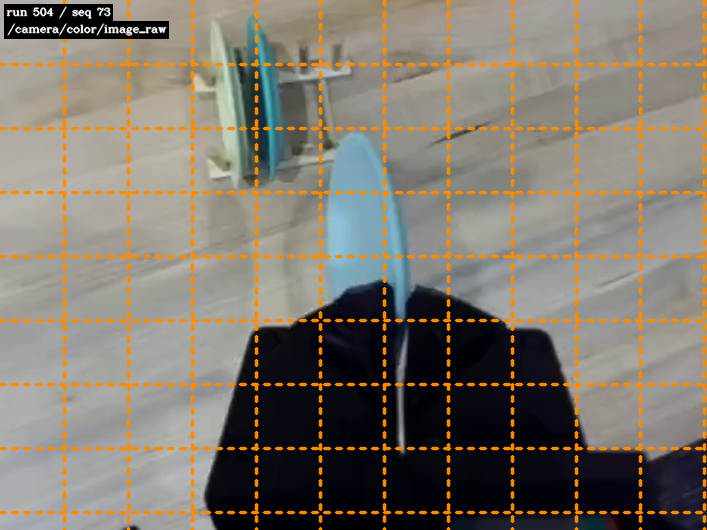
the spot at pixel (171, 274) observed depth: 451 millimetres
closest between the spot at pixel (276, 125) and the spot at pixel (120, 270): the spot at pixel (276, 125)
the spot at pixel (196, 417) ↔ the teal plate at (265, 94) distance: 271 millimetres
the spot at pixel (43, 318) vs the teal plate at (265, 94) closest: the teal plate at (265, 94)
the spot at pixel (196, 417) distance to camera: 456 millimetres
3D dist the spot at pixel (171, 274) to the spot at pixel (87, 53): 187 millimetres
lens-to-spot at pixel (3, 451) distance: 445 millimetres
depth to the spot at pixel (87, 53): 441 millimetres
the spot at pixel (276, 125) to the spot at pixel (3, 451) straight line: 339 millimetres
